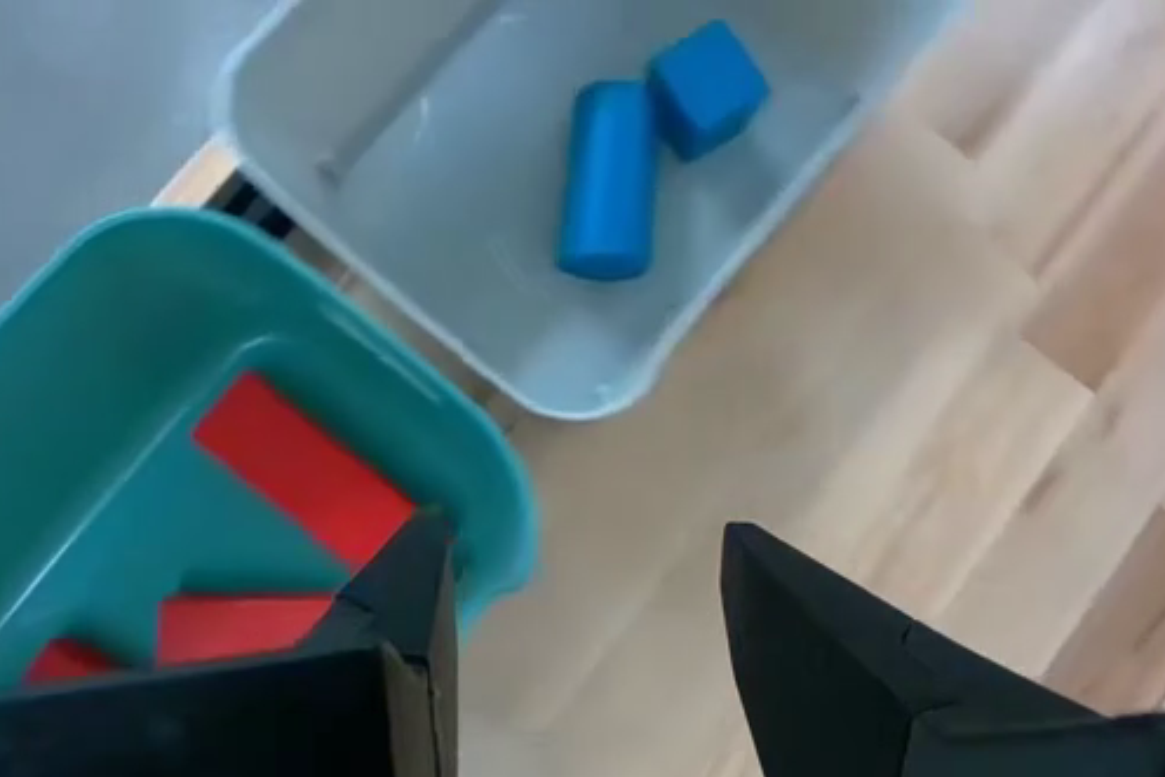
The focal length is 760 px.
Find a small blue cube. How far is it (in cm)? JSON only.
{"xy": [708, 83], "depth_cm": 25.5}
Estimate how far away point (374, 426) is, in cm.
26.6
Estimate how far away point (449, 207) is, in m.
0.274
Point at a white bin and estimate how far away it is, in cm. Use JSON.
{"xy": [395, 97], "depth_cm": 26.9}
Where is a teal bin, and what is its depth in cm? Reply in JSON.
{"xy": [36, 508], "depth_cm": 24.6}
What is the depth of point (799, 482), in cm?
27.7
